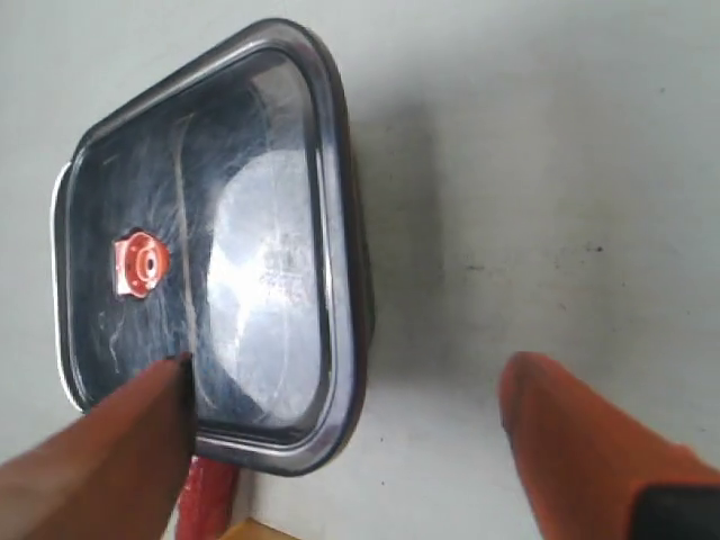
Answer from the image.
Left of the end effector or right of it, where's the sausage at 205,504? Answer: left
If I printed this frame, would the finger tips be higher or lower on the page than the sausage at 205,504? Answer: higher
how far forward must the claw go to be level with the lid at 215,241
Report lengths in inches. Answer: 4.1 inches
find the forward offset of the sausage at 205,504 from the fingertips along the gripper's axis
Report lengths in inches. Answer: 5.6 inches
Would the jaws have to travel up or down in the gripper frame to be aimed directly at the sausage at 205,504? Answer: down
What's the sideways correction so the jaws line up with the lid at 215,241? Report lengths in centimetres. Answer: left 5.4 centimetres
